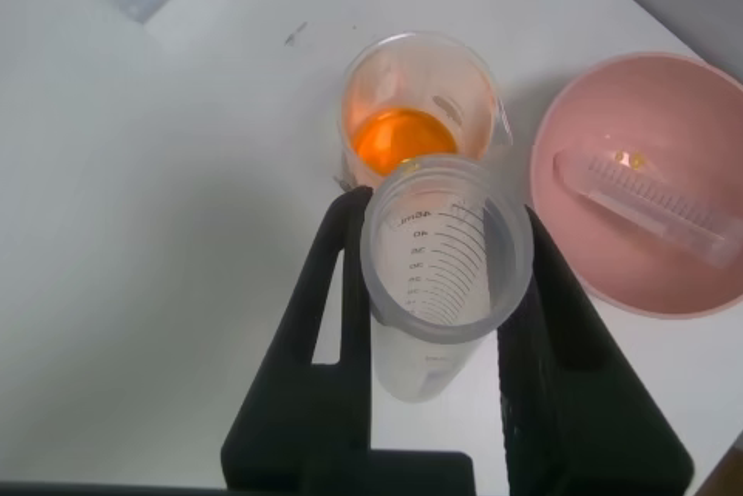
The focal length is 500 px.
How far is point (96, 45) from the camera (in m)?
0.344
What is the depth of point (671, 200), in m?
0.327
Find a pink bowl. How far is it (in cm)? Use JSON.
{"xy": [657, 102], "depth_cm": 31.1}
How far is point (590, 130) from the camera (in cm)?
32.9
